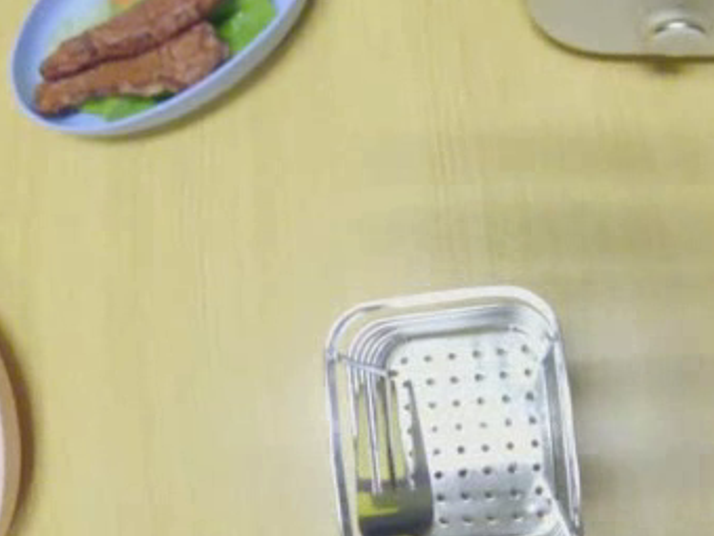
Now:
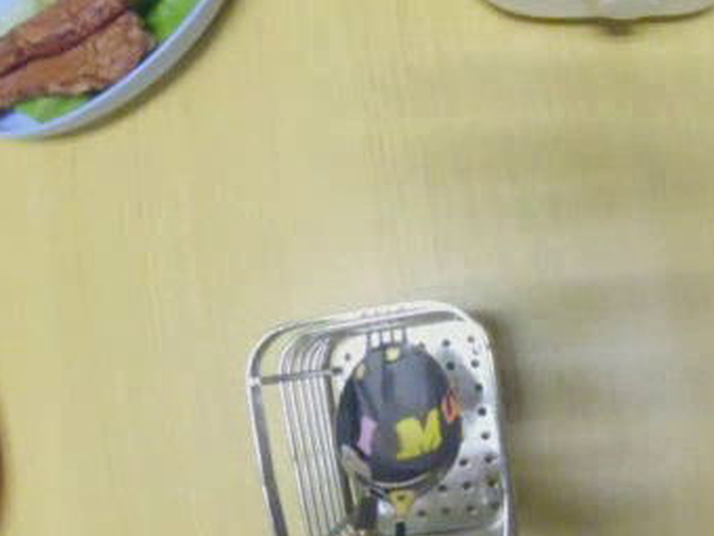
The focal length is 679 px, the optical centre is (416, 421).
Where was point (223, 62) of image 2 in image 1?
[293, 75]
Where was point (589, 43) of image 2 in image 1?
[639, 79]
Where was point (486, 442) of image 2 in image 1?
[533, 450]
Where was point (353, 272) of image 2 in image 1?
[408, 288]
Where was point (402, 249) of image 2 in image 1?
[458, 262]
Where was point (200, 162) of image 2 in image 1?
[264, 172]
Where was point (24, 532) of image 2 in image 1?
[48, 528]
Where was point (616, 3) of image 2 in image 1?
[668, 39]
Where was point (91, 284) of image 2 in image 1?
[145, 283]
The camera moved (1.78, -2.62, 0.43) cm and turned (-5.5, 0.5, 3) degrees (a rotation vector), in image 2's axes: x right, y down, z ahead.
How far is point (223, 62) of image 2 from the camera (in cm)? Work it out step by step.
In image 1: (293, 75)
Lens distortion: too large to triangulate
Estimated depth ≈ 29.4 cm
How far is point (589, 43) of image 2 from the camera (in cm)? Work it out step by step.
In image 1: (639, 79)
Lens distortion: too large to triangulate
Estimated depth ≈ 26.5 cm
